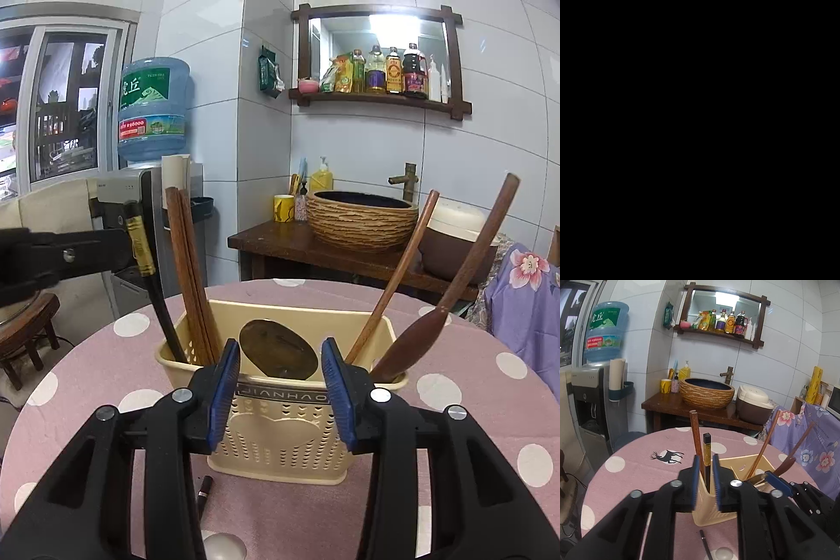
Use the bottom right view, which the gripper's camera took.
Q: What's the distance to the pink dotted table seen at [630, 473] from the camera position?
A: 31.8 cm
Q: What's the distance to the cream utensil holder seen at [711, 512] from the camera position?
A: 18.7 cm
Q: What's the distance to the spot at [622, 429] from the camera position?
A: 87.5 cm
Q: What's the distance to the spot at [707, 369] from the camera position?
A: 109.3 cm
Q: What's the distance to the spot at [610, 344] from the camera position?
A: 53.9 cm
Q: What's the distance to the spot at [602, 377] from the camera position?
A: 53.3 cm
